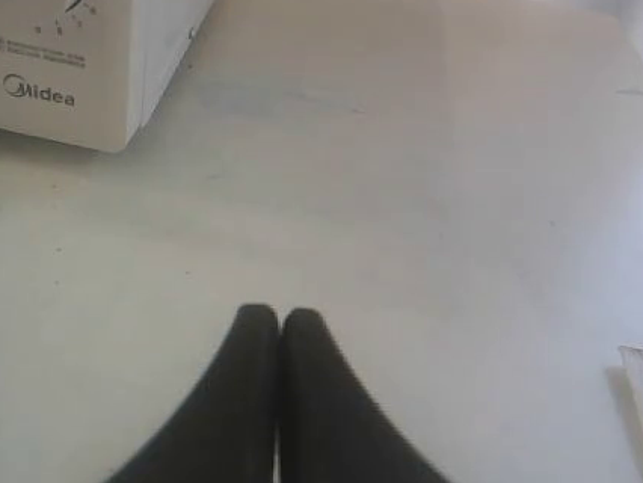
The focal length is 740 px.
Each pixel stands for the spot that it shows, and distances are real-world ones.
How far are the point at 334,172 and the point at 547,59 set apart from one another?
27.1cm

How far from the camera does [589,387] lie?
1.142 feet

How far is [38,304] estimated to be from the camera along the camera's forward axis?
32.1 cm

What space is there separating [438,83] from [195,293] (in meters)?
0.284

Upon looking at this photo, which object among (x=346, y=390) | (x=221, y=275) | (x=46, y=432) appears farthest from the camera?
(x=221, y=275)

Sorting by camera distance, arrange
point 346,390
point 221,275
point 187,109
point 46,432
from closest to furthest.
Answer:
1. point 346,390
2. point 46,432
3. point 221,275
4. point 187,109

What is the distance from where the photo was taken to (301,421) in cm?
8.7

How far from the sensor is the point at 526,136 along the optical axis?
510 mm

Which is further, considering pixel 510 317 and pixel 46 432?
pixel 510 317

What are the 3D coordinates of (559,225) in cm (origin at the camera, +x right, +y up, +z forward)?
(13.6, 1.0, 43.8)

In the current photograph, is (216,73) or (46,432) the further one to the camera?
(216,73)

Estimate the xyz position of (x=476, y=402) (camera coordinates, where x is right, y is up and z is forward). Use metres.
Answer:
(0.065, -0.067, 0.329)

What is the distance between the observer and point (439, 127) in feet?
1.635

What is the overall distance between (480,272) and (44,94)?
0.239 m

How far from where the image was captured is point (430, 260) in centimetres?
39.3

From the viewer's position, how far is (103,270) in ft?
1.125

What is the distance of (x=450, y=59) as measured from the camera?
0.582m

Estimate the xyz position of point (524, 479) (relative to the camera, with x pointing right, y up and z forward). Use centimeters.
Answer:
(7.8, -9.1, 30.6)

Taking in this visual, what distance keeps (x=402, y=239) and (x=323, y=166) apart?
70 millimetres

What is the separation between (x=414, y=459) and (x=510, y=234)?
35.6 cm

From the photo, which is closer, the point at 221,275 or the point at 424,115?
the point at 221,275

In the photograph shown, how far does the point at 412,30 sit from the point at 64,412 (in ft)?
1.435

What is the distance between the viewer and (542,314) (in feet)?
1.241
